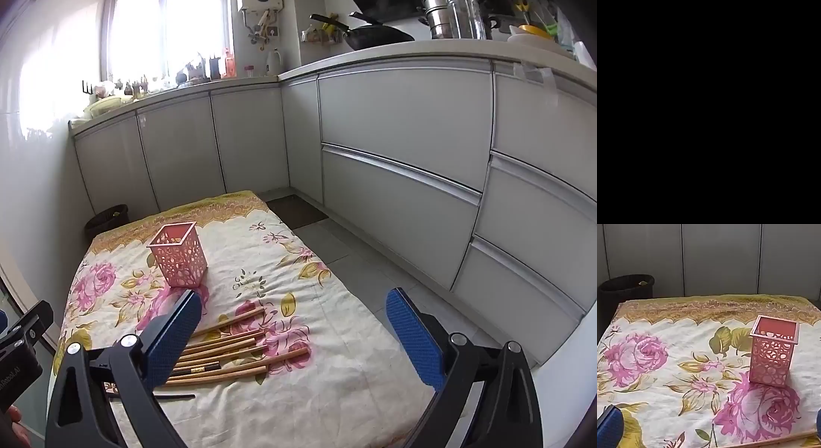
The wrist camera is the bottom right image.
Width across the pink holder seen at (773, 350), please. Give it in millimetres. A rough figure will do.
68 millimetres.
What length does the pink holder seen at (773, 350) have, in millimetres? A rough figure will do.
124 millimetres.
